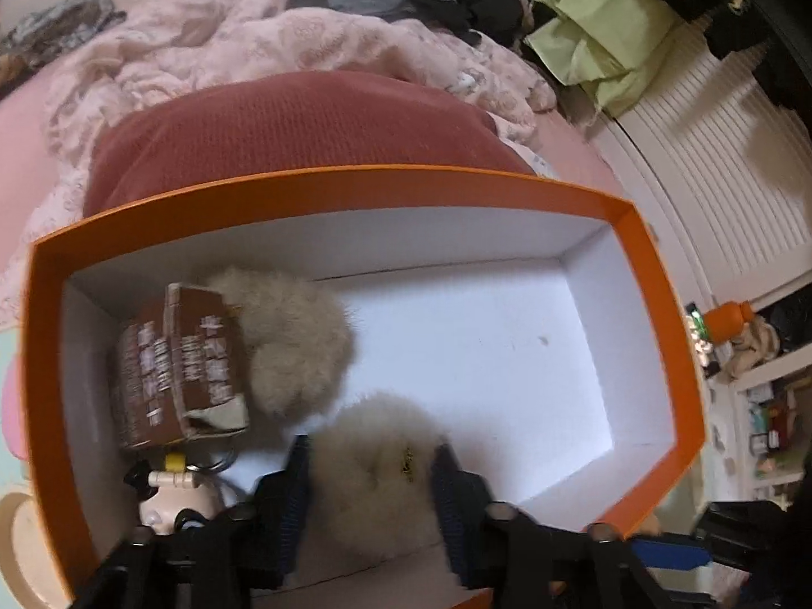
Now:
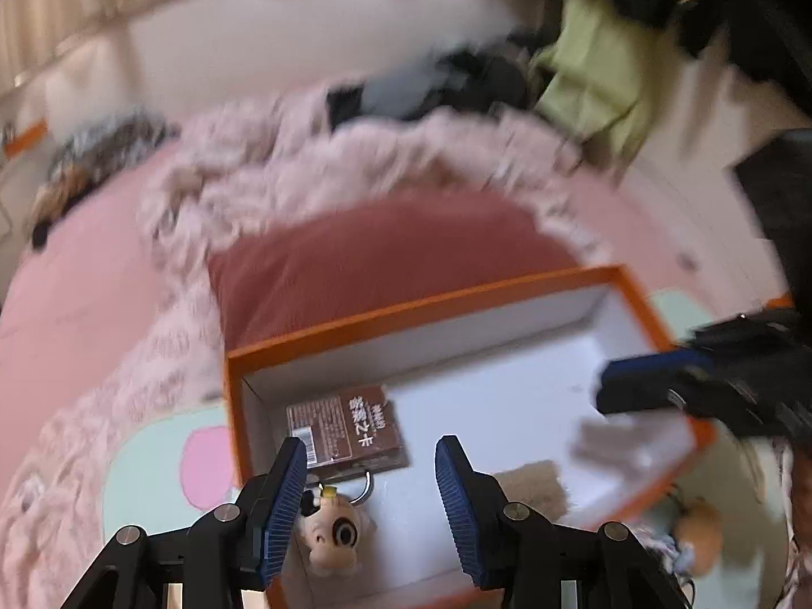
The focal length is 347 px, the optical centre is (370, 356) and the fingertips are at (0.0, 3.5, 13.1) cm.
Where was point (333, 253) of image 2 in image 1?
[220, 113]
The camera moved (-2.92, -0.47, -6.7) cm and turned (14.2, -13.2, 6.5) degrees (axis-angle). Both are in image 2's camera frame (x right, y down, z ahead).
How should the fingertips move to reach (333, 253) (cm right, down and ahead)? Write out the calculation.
Same point in image 1: (220, 113)
Lens distortion: too large to triangulate
Depth by eye ≈ 24.8 cm
Right of the camera ≈ -2.7 cm
Down from the camera ≈ -7.6 cm
Offset = (right, down, depth) - fingertips = (-2.7, -7.6, 24.8) - (0.0, 3.5, 13.1) = (-2.7, -11.1, 11.7) cm
Between the fingers? no
